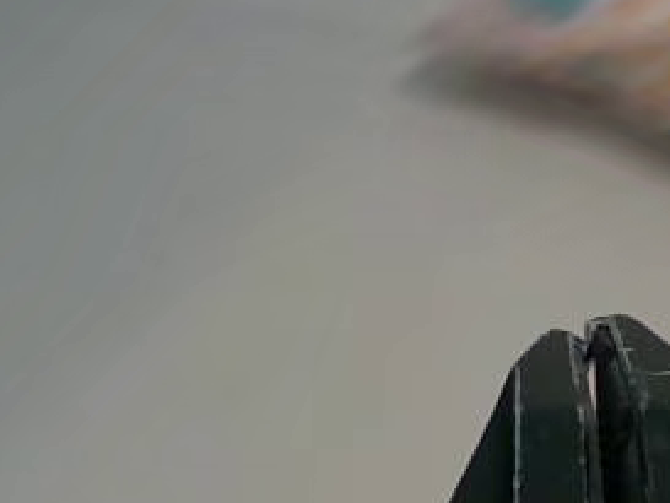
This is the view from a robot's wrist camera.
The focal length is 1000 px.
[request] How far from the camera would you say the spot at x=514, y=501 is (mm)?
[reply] Roughly 75 mm.
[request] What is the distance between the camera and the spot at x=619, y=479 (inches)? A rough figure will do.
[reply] Maybe 3 in.
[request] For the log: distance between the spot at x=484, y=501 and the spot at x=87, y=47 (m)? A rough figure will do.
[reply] Best guess: 0.80 m.
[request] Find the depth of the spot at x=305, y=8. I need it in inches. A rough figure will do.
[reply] About 31 in from the camera.
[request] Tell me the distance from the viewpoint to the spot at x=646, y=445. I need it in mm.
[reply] It's 76 mm away.
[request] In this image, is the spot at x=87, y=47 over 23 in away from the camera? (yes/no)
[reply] yes
